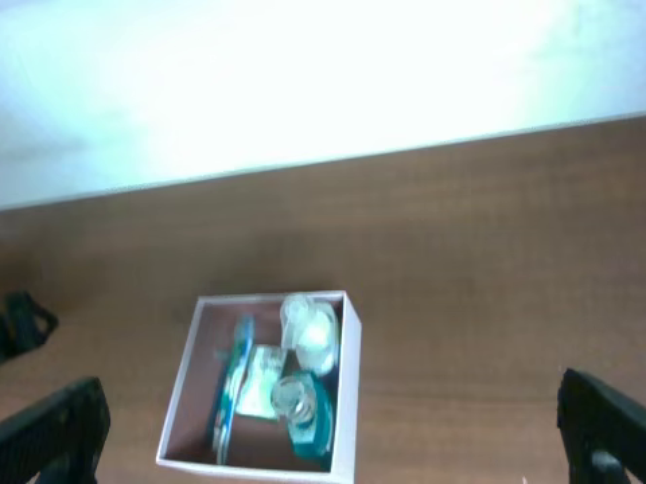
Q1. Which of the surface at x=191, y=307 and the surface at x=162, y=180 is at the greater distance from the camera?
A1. the surface at x=162, y=180

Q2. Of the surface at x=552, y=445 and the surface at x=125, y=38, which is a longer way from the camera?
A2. the surface at x=125, y=38

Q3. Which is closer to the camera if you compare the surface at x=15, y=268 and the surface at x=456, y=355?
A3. the surface at x=456, y=355

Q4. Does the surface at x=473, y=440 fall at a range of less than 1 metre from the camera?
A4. yes

